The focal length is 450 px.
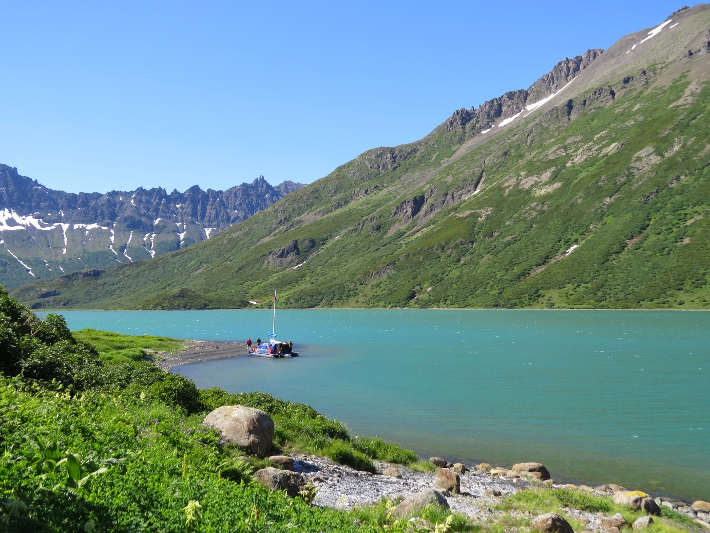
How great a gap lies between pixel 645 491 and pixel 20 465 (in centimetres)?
2306

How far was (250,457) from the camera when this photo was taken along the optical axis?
15001 millimetres

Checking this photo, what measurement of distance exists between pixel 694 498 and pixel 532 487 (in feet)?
22.9

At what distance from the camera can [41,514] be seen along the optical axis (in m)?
5.72

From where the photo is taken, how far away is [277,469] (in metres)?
13.9

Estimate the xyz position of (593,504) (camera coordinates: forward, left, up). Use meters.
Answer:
(15.97, -8.50, -8.49)

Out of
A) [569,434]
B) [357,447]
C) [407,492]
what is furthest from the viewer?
[569,434]

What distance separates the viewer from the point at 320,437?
21.3 metres

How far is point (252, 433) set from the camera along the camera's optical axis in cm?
1649

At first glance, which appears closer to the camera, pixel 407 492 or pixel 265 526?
pixel 265 526

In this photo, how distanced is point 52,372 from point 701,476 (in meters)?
30.8

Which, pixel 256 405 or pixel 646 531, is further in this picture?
pixel 256 405

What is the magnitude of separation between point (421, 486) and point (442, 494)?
2927mm

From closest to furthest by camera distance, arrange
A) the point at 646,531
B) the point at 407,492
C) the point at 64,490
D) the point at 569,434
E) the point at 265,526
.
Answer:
1. the point at 64,490
2. the point at 265,526
3. the point at 646,531
4. the point at 407,492
5. the point at 569,434

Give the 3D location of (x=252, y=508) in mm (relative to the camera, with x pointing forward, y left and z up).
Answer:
(8474, 1943, -4582)

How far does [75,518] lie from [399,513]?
855 cm

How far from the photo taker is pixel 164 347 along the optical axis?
78.1 m

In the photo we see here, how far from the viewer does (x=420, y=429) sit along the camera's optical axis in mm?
29977

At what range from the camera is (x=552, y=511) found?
15.3 metres

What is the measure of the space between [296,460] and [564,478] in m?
13.1

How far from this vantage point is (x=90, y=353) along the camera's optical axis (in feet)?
114

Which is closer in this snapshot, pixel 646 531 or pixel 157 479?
pixel 157 479

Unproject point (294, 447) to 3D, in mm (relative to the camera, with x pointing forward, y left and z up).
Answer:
(19978, 2703, -8078)
